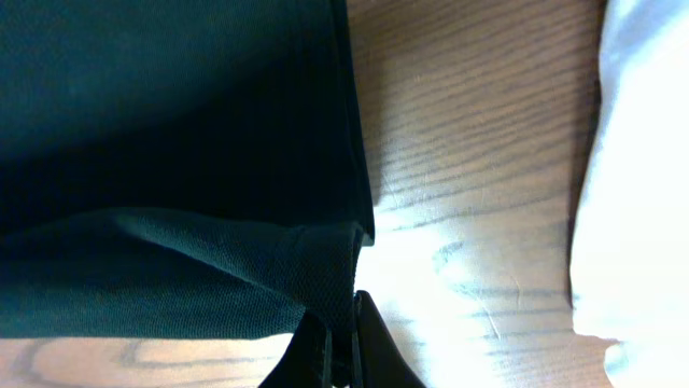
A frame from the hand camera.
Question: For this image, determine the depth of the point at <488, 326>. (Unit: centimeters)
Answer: 21.8

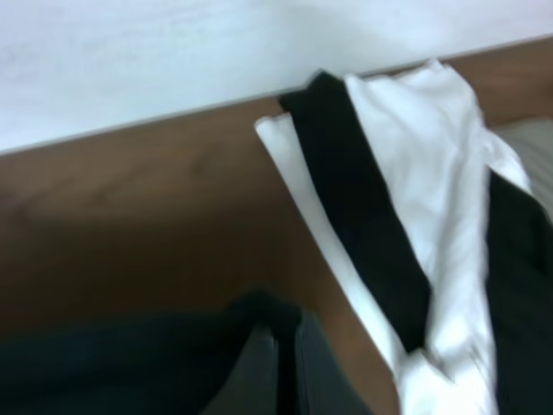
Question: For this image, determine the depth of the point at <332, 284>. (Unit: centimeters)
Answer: 41.3

